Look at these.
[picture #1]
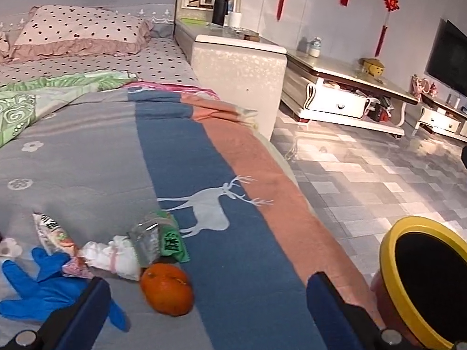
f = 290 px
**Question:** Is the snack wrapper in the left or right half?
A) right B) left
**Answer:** B)

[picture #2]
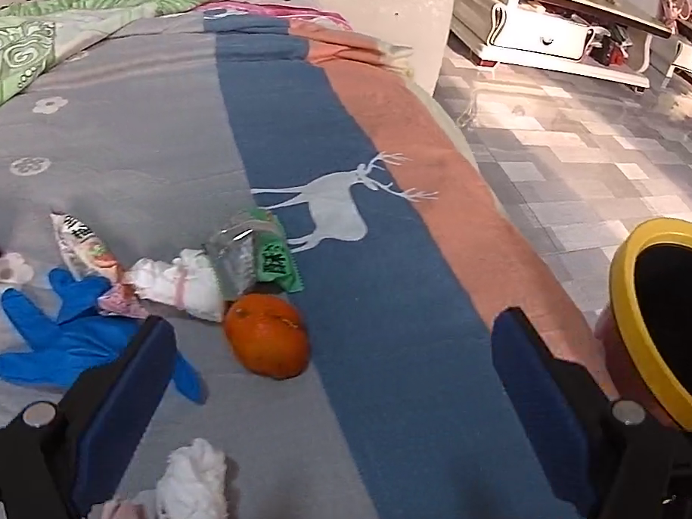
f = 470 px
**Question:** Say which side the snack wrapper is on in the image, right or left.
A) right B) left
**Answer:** B)

